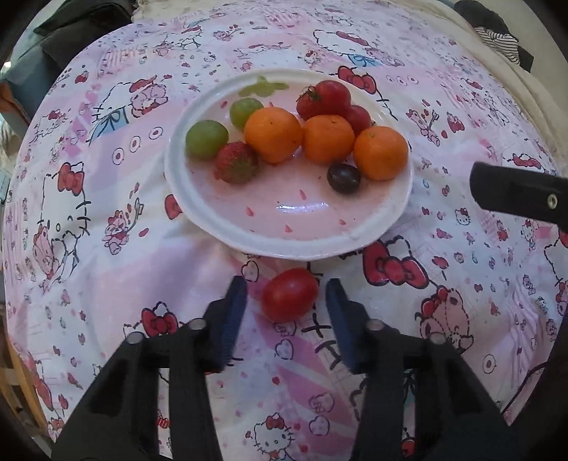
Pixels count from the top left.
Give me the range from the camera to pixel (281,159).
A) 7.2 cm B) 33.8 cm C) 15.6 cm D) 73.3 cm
C) 15.6 cm
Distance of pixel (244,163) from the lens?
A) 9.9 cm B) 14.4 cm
B) 14.4 cm
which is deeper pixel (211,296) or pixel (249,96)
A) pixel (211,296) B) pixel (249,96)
B) pixel (249,96)
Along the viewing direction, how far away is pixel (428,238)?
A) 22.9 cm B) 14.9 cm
B) 14.9 cm
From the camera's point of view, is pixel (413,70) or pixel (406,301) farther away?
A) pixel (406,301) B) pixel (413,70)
B) pixel (413,70)
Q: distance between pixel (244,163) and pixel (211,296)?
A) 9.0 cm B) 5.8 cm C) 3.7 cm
A) 9.0 cm
